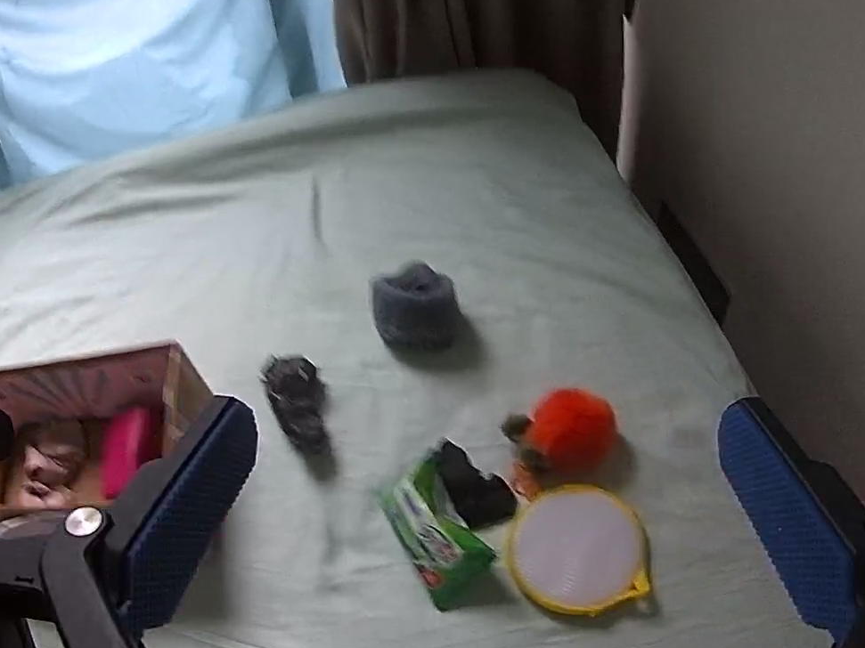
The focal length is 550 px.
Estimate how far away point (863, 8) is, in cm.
40.2
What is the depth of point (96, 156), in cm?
109.8
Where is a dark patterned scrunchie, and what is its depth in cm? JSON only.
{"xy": [296, 400], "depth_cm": 47.3}
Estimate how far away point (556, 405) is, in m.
0.428
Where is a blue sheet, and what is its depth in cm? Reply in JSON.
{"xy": [109, 6], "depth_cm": 88.4}
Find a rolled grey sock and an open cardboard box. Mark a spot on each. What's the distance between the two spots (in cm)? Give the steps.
Rolled grey sock: at (413, 303), depth: about 50.5 cm
Open cardboard box: at (184, 376), depth: about 43.4 cm
Difference in the image plane: about 21.5 cm
Depth difference = 50.5 - 43.4 = 7.1 cm
Distance = sqrt(difference in the image plane^2 + depth difference^2) = sqrt(21.5^2 + 7.1^2) = 22.6 cm
